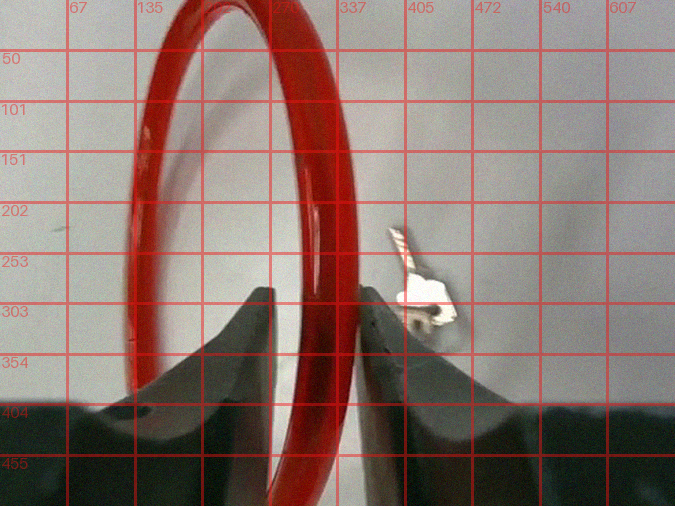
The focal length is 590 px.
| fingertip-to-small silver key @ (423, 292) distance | 0.09 meters. |
